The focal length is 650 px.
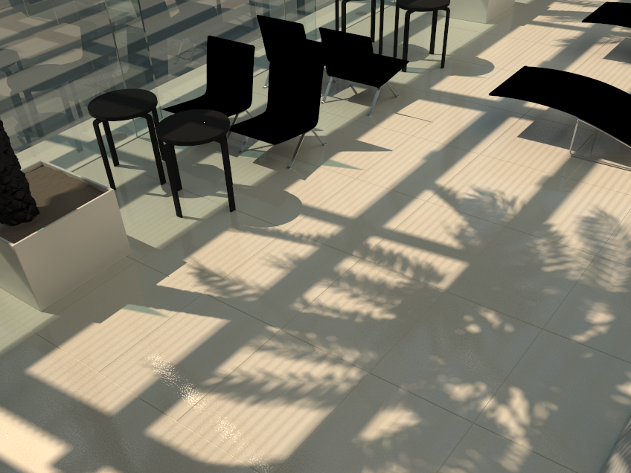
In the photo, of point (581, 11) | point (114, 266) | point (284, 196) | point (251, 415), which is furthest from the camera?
point (581, 11)

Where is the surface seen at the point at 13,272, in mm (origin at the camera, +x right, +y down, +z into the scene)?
(-2426, 284, 5197)

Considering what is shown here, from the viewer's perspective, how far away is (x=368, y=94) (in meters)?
8.66

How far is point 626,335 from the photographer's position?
482 centimetres

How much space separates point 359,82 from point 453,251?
10.3ft

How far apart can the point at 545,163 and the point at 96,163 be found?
4801 millimetres

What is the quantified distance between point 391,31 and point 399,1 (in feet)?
5.02

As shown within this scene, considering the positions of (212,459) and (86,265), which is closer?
(212,459)

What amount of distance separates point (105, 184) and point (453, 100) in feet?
14.0

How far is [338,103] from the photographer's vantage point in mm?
8478

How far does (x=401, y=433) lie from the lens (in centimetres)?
410

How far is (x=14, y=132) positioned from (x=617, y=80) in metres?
7.07

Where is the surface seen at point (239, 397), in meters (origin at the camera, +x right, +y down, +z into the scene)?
(-0.53, 1.11, 4.41)

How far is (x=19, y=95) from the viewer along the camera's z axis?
21.5ft

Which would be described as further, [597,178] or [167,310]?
[597,178]

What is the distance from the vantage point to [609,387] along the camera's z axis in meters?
4.39

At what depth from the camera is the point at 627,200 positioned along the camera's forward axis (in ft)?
20.9

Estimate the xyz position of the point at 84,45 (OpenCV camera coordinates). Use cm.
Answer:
(-234, -189, 702)

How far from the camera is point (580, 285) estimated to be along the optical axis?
17.5 ft

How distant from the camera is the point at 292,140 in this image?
7.69 metres

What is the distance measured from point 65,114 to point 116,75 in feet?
2.48

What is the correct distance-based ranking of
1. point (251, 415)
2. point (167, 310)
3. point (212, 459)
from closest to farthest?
point (212, 459) → point (251, 415) → point (167, 310)

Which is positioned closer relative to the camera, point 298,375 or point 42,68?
point 298,375
